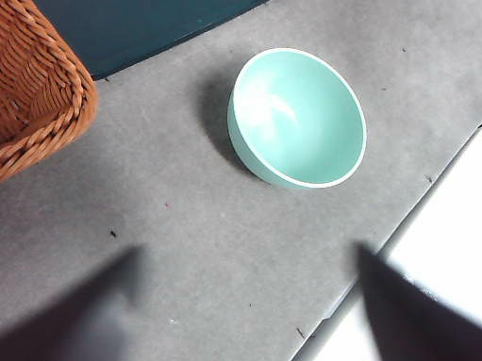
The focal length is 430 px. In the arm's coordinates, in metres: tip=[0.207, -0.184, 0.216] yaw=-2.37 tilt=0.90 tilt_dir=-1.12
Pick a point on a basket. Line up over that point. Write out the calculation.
Basket: at (6, 84)
Going straight down, the gripper lands at: (144, 324)
Offset right in the image ≈ -0.112 m
Offset up in the image ≈ 0.145 m
Image right, in the arm's axes = (cos(yaw), sin(yaw)) = (cos(-2.37), sin(-2.37)) = (-0.717, -0.697)
Image up, in the arm's axes = (-sin(yaw), cos(yaw)) = (0.697, -0.717)
Move = offset right · image right + offset up · image up = -0.112 · (-0.717, -0.697) + 0.145 · (0.697, -0.717) = (0.181, -0.026) m
Target = tip + move = (0.207, -0.184) + (0.181, -0.026) = (0.388, -0.210) m
Length of the move = √(0.181² + (-0.026)²) = 0.183 m
Lined up to begin with (within 0.02 m)? 0.183 ≥ 0.02, so no
